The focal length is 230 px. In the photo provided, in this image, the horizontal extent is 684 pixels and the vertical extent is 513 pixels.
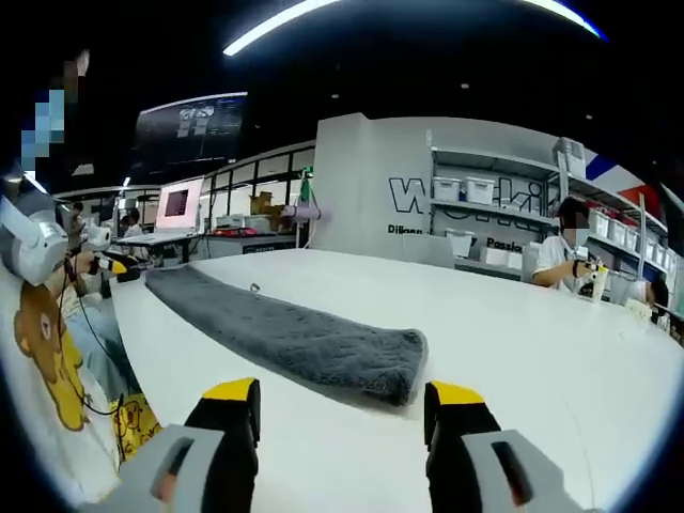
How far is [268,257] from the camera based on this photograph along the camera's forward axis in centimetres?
103.3

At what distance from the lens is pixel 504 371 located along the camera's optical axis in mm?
233

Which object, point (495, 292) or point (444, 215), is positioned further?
point (444, 215)

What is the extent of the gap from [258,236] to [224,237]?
401 mm

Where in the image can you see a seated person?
(561, 257)

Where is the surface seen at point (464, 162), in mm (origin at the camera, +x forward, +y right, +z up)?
(2028, 1342, 1234)

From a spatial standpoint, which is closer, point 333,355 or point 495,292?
point 333,355

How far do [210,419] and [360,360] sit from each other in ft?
0.65

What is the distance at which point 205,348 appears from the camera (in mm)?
253

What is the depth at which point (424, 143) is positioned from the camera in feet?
7.76

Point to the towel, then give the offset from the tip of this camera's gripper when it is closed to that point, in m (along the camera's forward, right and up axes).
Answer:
(289, 336), offset (0.166, -0.085, -0.030)

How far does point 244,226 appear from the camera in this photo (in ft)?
9.14

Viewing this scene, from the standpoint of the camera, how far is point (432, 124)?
7.411 feet

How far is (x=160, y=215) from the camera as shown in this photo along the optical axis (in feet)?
2.54

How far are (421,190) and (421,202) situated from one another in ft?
0.49

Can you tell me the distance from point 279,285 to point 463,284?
62.3 cm

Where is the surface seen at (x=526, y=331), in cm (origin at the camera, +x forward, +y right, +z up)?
(34.5, 38.1, -12.1)

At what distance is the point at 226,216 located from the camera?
2.72m

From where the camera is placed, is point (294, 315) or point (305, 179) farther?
point (305, 179)
